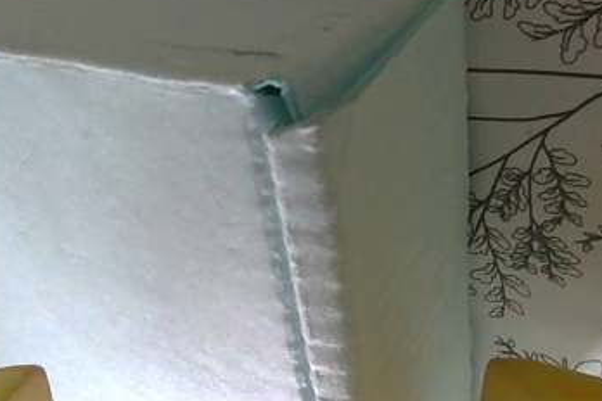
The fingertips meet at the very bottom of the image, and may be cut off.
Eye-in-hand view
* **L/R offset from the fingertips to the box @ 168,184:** left: 12 millimetres
